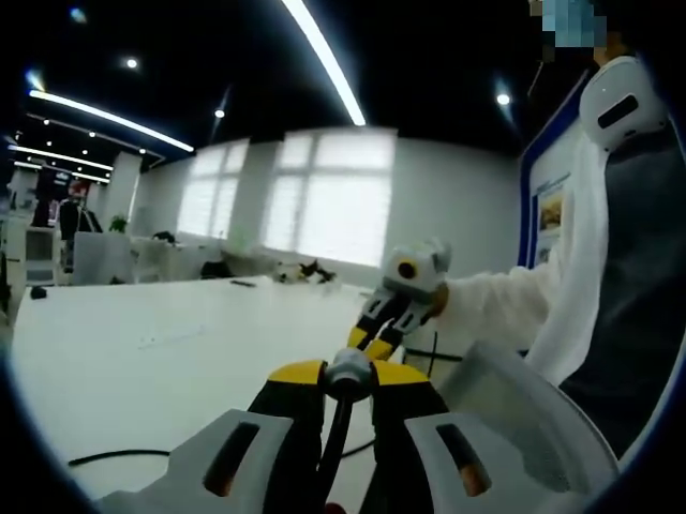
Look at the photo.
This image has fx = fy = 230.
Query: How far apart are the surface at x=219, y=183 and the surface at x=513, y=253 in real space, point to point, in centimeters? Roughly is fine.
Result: about 408 centimeters
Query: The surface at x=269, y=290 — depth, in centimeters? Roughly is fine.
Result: about 134 centimeters
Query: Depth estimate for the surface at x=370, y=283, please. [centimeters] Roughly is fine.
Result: about 246 centimeters
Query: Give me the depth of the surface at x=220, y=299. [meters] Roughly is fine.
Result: about 0.94 meters
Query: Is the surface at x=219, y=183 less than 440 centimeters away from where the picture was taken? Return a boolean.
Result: true
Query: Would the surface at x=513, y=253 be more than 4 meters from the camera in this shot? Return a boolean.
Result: false
